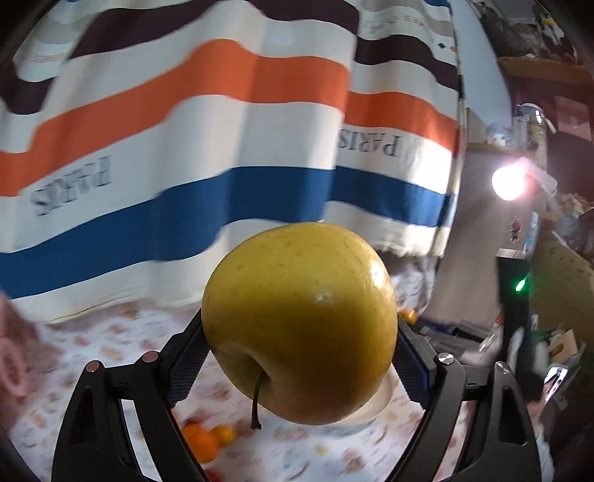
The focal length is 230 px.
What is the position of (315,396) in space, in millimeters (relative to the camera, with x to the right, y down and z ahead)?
(8, 56, 72)

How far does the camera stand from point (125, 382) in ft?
0.18

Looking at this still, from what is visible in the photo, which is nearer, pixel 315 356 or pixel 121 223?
pixel 315 356

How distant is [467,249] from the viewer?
0.41 m

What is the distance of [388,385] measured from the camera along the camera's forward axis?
0.988 ft

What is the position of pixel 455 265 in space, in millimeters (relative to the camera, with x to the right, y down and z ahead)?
(372, 42, 436)

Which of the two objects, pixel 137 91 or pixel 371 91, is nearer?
pixel 137 91

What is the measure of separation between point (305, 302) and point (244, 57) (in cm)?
23.8

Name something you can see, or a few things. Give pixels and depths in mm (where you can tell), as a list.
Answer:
- pink toy [11, 356]
- striped cloth [223, 148]: 190 mm
- big yellow apple [300, 322]: 67 mm
- bright lamp [508, 181]

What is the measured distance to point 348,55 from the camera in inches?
8.18

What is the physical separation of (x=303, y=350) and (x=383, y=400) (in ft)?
1.06

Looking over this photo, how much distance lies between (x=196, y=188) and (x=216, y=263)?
0.08 m

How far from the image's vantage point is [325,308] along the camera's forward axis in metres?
0.07

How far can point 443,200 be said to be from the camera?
1.127ft

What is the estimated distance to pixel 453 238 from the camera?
444 mm

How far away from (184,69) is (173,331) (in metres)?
0.34

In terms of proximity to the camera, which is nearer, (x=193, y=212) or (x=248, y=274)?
(x=248, y=274)

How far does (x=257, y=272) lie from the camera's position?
0.243 feet
